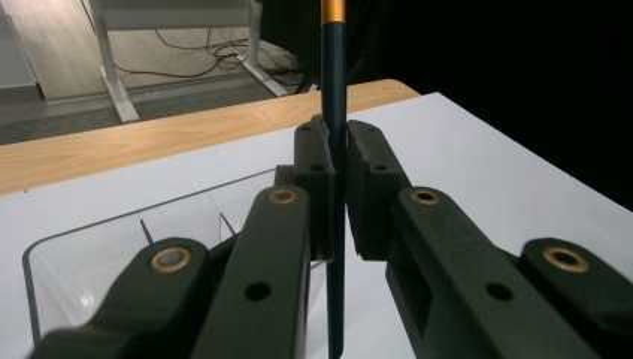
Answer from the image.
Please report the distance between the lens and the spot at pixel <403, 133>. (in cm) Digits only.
46
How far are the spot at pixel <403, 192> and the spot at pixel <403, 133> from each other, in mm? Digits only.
399
